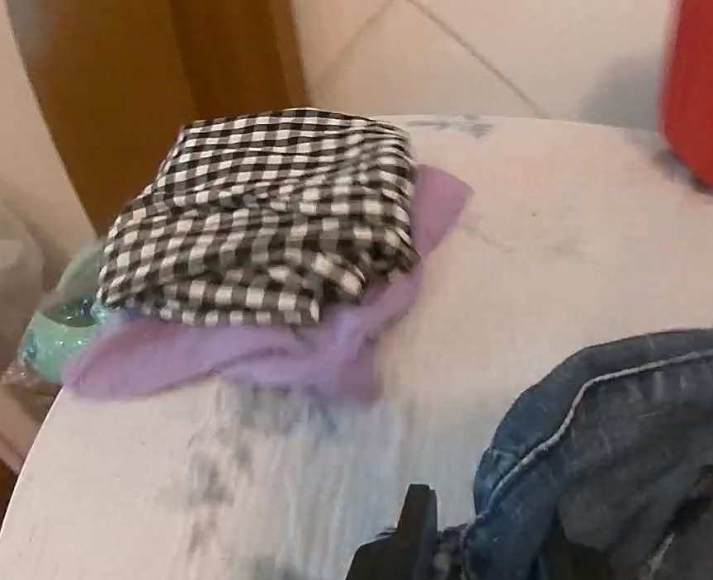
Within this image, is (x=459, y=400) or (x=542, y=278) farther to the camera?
(x=542, y=278)

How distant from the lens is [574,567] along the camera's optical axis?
0.074 m

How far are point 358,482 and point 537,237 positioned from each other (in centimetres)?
23.3

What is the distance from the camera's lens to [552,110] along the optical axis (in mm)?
643

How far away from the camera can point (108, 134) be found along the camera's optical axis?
66.7cm

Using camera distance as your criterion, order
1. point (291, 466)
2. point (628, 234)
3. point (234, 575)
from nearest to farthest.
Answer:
point (234, 575)
point (291, 466)
point (628, 234)

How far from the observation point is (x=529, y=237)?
1.235ft

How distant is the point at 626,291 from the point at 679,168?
0.210 metres

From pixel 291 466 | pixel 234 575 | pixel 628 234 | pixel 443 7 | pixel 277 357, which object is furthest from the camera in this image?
pixel 443 7

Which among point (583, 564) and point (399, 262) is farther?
point (399, 262)

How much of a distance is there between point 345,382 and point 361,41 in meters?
0.547

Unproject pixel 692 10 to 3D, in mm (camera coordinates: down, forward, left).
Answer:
(-255, 317, -258)

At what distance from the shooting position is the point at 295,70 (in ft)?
2.137

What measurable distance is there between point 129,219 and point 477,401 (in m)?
0.284

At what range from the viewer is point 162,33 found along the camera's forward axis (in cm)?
55.2

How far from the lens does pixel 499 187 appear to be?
437 millimetres

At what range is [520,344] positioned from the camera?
0.302 m

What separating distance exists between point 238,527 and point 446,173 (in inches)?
12.64

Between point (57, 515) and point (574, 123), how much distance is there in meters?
0.605

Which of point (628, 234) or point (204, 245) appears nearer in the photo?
point (204, 245)

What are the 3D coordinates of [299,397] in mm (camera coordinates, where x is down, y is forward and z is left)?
(64, 307, 36)

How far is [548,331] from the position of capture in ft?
1.000

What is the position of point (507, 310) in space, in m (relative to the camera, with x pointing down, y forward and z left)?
(0.012, 0.324, -0.099)
